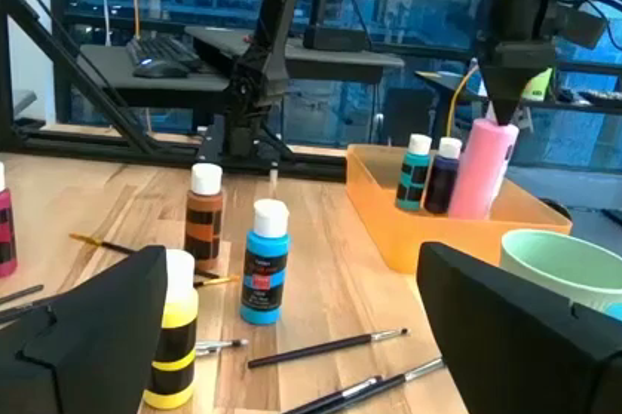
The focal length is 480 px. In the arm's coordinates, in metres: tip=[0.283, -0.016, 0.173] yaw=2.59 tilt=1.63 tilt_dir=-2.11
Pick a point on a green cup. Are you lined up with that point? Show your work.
Green cup: pixel (551, 258)
Going straight down, the gripper lands: below the picture
Error right in the picture: about 0.215 m
Error up in the picture: about 0.221 m
Picture right, in the arm's axes = (cos(yaw), sin(yaw)) = (cos(2.59), sin(2.59)) = (-0.852, 0.524)
Picture up, in the arm's axes = (-sin(yaw), cos(yaw)) = (-0.524, -0.852)
Move = error right * picture right + error up * picture up = 0.215 * (-0.852, 0.524) + 0.221 * (-0.524, -0.852) = (-0.299, -0.076) m
Target = tip + move = (0.283, -0.016) + (-0.299, -0.076) = (-0.016, -0.092) m
Length of the move = sqrt((-0.299)^2 + (-0.076)^2) = 0.309 m
Lined up (within 0.02 m)? 0.309 >= 0.02, so no
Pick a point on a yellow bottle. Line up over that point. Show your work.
Yellow bottle: pixel (168, 391)
Going straight down, the gripper lands: below the picture
Error right in the picture: about -0.050 m
Error up in the picture: about 0.146 m
Picture right, in the arm's axes = (cos(yaw), sin(yaw)) = (cos(2.59), sin(2.59)) = (-0.852, 0.524)
Picture up, in the arm's axes = (-sin(yaw), cos(yaw)) = (-0.524, -0.852)
Move = error right * picture right + error up * picture up = -0.050 * (-0.852, 0.524) + 0.146 * (-0.524, -0.852) = (-0.034, -0.151) m
Target = tip + move = (0.283, -0.016) + (-0.034, -0.151) = (0.249, -0.167) m
Length of the move = sqrt((-0.034)^2 + (-0.151)^2) = 0.155 m
Lined up before the move (within 0.02 m)? 0.155 >= 0.02, so no
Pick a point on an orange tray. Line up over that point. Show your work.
Orange tray: pixel (400, 229)
Going straight down, the gripper lands: below the picture
Error right in the picture: about 0.142 m
Error up in the picture: about 0.338 m
Picture right, in the arm's axes = (cos(yaw), sin(yaw)) = (cos(2.59), sin(2.59)) = (-0.852, 0.524)
Picture up, in the arm's axes = (-sin(yaw), cos(yaw)) = (-0.524, -0.852)
Move = error right * picture right + error up * picture up = 0.142 * (-0.852, 0.524) + 0.338 * (-0.524, -0.852) = (-0.298, -0.214) m
Target = tip + move = (0.283, -0.016) + (-0.298, -0.214) = (-0.015, -0.230) m
Length of the move = sqrt((-0.298)^2 + (-0.214)^2) = 0.367 m
Lined up before the move (within 0.02 m)? 0.367 >= 0.02, so no
